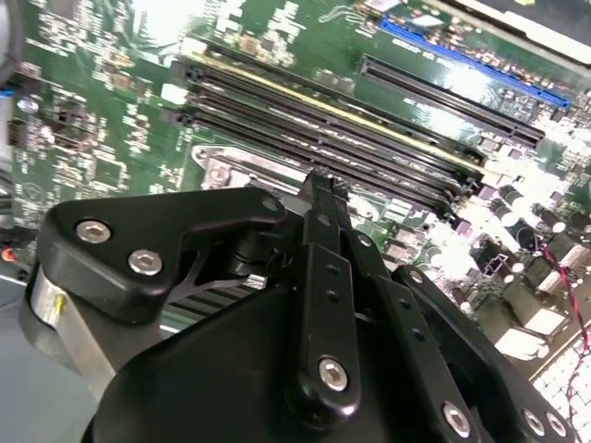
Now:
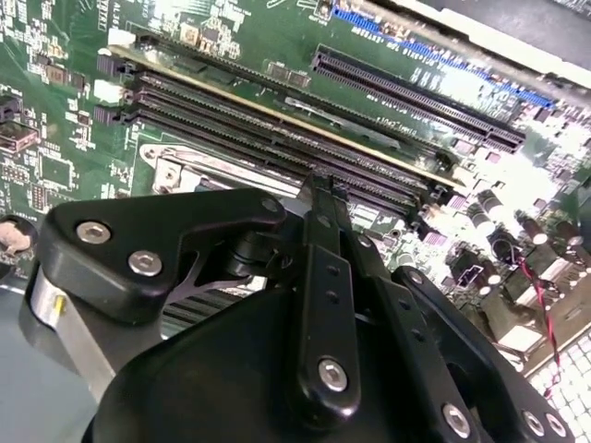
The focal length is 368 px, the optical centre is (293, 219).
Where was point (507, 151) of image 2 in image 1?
[529, 147]
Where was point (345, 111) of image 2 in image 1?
[385, 113]
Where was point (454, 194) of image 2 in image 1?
[484, 185]
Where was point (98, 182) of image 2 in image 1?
[147, 182]
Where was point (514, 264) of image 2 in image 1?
[538, 250]
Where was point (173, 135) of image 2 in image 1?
[225, 136]
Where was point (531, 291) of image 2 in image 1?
[552, 276]
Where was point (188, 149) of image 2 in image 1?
[238, 149]
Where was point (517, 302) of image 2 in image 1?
[539, 288]
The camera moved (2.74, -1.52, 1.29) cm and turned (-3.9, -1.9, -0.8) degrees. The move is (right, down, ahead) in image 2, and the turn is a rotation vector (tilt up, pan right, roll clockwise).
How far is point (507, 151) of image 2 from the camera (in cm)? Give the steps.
Same point in image 1: (529, 147)
Lens distortion: small
Corrected for the turn = (529, 147) rotated by (3.9, 1.9, 0.8) degrees = (552, 122)
Parallax in x = 552 - 507 = 45 px
Pixels from centre = 552 - 293 = 259 px
Depth = (focal length * move right - pixels from centre * move ahead) / parallax = (368 * 2.74 - 259 * 1.29) / 45 = (1008.32 - 334.11) / 45 = 674.21 / 45 = 15.0 cm
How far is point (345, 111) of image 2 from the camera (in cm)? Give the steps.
Same point in image 1: (385, 113)
Lens distortion: small
Corrected for the turn = (385, 113) rotated by (3.9, 1.9, 0.8) degrees = (402, 86)
Parallax in x = 402 - 345 = 57 px
Pixels from centre = 402 - 293 = 109 px
Depth = (focal length * move right - pixels from centre * move ahead) / parallax = (368 * 2.74 - 109 * 1.29) / 57 = (1008.32 - 140.61) / 57 = 867.71 / 57 = 15.2 cm
